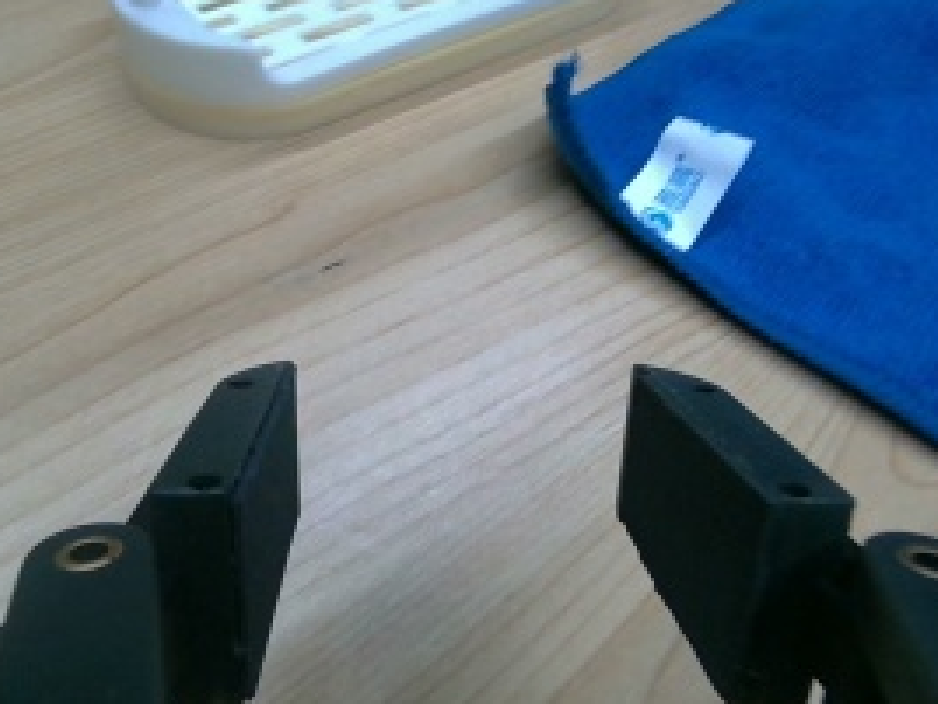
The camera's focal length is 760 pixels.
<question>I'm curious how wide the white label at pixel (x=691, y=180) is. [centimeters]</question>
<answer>1.9 cm</answer>
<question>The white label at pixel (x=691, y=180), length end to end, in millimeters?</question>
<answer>28 mm</answer>
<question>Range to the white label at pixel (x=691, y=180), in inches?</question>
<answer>7.1 in</answer>
